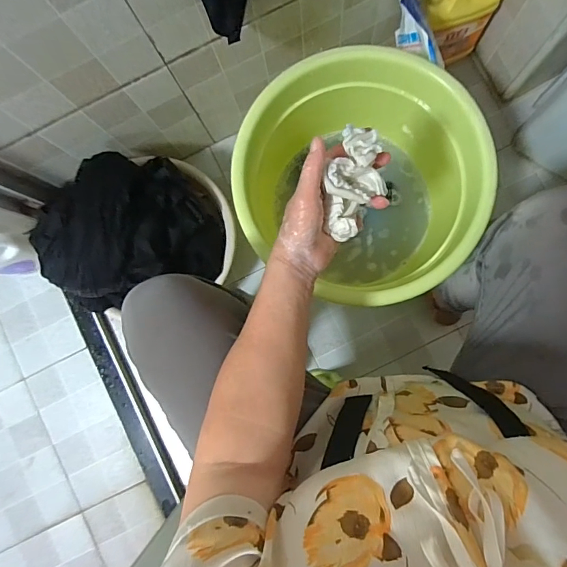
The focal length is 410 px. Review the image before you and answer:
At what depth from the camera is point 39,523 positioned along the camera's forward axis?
2.870 feet

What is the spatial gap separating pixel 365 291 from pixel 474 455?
1.002ft

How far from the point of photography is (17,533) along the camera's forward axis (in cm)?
87.9

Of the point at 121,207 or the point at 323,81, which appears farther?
the point at 121,207

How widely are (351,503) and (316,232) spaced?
0.24 metres

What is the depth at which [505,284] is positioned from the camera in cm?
45.7

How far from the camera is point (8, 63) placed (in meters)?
0.53

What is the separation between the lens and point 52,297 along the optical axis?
89.2cm

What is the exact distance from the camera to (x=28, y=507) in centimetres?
86.1

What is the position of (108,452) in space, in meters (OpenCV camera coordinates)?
(-0.358, 0.348, 0.858)

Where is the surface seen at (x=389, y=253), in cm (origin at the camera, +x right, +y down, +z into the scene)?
(19.5, -5.4, 73.8)

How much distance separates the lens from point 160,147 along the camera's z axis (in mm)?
828

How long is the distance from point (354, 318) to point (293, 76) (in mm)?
487

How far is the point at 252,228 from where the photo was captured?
575 mm

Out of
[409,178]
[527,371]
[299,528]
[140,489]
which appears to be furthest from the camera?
[140,489]

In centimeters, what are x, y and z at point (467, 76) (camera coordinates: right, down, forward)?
(40.7, -45.5, 88.3)

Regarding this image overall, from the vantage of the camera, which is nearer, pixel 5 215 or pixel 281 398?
pixel 281 398

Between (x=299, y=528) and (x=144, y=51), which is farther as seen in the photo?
(x=144, y=51)

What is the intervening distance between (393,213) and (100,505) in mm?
830

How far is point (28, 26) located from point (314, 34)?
0.44 metres

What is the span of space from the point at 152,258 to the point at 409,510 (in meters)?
0.55

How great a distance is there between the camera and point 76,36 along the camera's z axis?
530 mm

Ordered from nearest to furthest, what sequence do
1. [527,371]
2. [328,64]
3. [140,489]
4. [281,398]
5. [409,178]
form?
[281,398], [527,371], [328,64], [409,178], [140,489]
